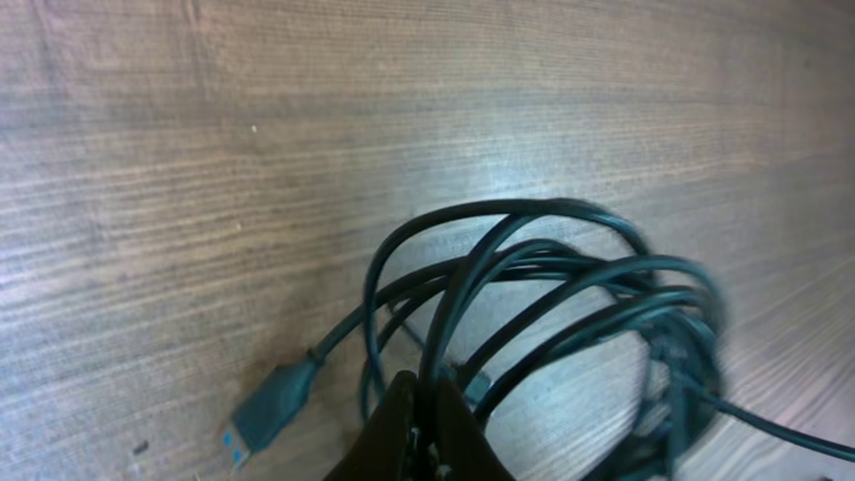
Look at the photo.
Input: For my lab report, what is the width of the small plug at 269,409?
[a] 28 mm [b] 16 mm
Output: [b] 16 mm
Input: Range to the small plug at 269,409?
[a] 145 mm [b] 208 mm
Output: [a] 145 mm
